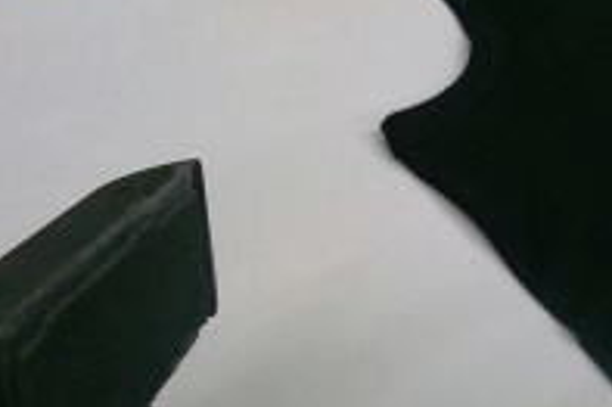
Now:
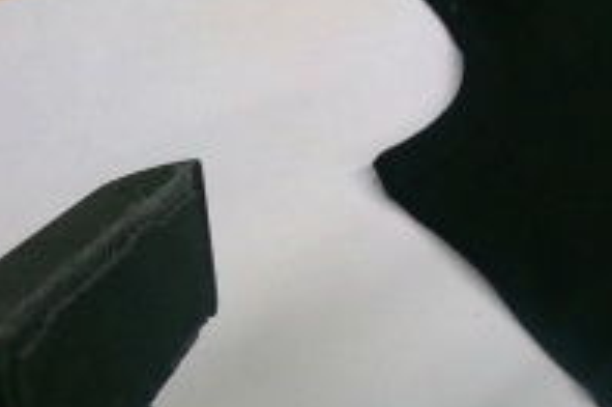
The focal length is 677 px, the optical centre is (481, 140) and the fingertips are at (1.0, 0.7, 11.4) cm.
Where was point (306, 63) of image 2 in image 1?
[323, 39]
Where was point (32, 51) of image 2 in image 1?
[70, 16]
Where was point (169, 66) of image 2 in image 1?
[196, 36]
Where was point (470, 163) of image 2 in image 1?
[473, 130]
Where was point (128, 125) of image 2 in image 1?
[156, 83]
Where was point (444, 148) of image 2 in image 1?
[449, 117]
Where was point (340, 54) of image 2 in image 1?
[356, 33]
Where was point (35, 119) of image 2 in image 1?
[70, 73]
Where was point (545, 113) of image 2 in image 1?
[546, 93]
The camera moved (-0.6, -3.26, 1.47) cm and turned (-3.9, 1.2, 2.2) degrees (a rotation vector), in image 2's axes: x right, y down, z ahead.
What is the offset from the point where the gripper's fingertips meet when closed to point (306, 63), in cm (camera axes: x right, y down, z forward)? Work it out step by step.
Match in image 1: (323, 39)
Lens distortion: small
With the camera's turn undone = (323, 39) rotated by (3.9, -1.2, -2.2) degrees = (301, -3)
Disparity in y = -3 - 63 = -66 px
Pixels from centre = -3 - 140 = -143 px
Depth = (focal length * move down - pixels from centre * move ahead) / disparity = (677 * (-3.26) - (-143) * 1.47) / (-66) = (-2207.02 - (-210.21)) / (-66) = -1996.81 / (-66) = 30.3 cm
Right of the camera = (x - centre x) * depth / focal length = (306 - 481) * 30.3 / 677 = -7.8 cm
Down from the camera = (y - centre y) * depth / focal length = (63 - 140) * 30.3 / 677 = -3.4 cm
Offset = (right, down, depth) - fingertips = (-7.8, -3.4, 30.3) - (1.0, 0.7, 11.4) = (-8.8, -4.1, 18.9) cm
Is that point where the fingertips would close? no
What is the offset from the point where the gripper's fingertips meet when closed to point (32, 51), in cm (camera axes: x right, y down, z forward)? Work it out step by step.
Match in image 1: (70, 16)
Lens distortion: small
With the camera's turn undone = (70, 16) rotated by (3.9, -1.2, -2.2) degrees = (39, -18)
Disparity in y = -18 - 51 = -69 px
Pixels from centre = -18 - 140 = -158 px
Depth = (focal length * move down - pixels from centre * move ahead) / disparity = (677 * (-3.26) - (-158) * 1.47) / (-69) = (-2207.02 - (-232.26)) / (-69) = -1974.76 / (-69) = 28.6 cm
Right of the camera: about -19.2 cm
Down from the camera: about -3.8 cm
Offset = (right, down, depth) - fingertips = (-19.2, -3.8, 28.6) - (1.0, 0.7, 11.4) = (-20.2, -4.5, 17.2) cm
Is that point where the fingertips would close? no
